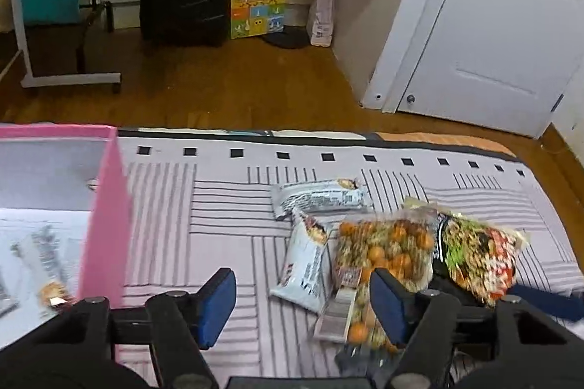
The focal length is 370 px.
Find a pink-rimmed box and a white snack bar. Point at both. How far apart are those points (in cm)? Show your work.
Pink-rimmed box: pixel (60, 176), depth ≈ 29.6 cm
White snack bar: pixel (340, 194), depth ≈ 39.0 cm
Offset across the image ≈ 26.7 cm
Depth offset = 39.0 − 29.6 = 9.4 cm
Straight-line distance = √(offset across the image² + depth offset²) = √(26.7² + 9.4²) = 28.3 cm
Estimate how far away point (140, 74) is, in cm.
122.8
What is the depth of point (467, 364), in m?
0.289
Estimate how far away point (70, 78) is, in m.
1.057
